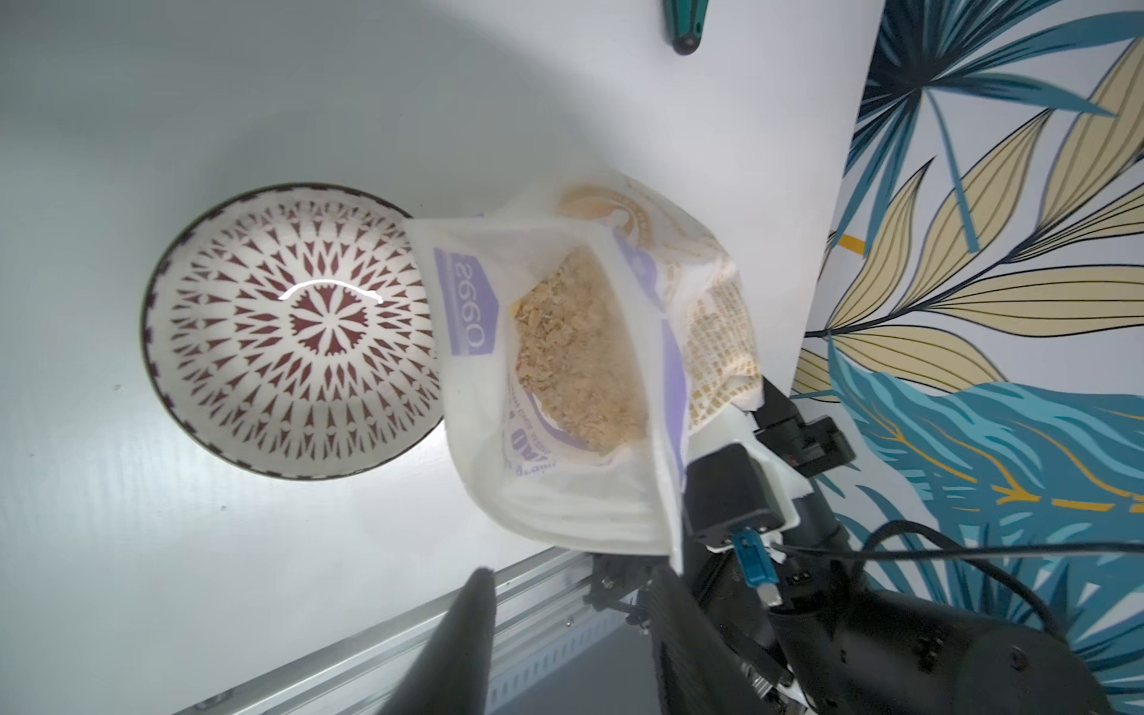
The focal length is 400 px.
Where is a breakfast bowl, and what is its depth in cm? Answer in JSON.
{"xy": [290, 328], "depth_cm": 18.9}
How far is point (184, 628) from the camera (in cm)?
20.5
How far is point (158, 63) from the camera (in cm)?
15.3
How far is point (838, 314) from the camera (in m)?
0.575
